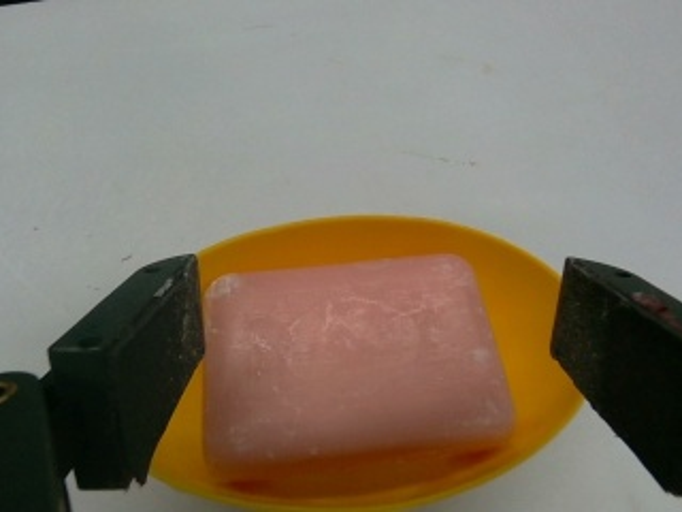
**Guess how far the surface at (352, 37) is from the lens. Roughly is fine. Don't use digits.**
twenty-six centimetres

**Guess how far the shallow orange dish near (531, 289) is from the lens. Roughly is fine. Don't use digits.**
thirteen centimetres

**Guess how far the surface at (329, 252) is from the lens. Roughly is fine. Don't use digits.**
fourteen centimetres

